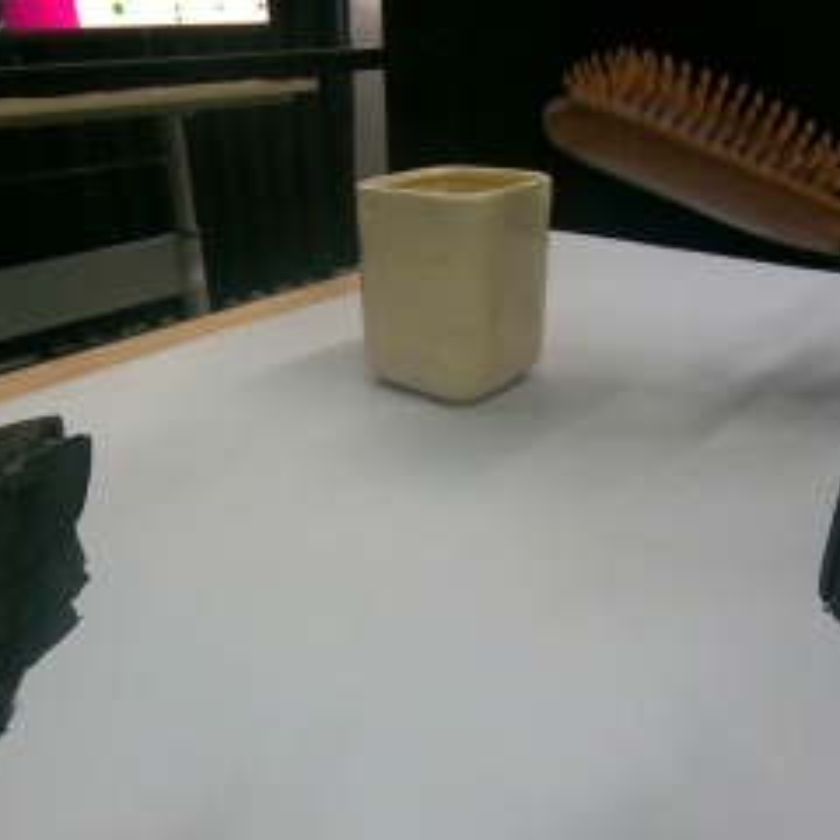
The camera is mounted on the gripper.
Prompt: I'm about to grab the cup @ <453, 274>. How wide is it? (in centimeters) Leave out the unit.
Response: 9.6

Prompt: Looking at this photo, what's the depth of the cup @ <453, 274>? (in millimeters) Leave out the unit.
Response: 368

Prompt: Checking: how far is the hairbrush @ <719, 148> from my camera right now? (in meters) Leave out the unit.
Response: 0.308

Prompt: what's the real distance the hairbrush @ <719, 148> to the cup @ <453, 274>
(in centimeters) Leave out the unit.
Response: 12.6

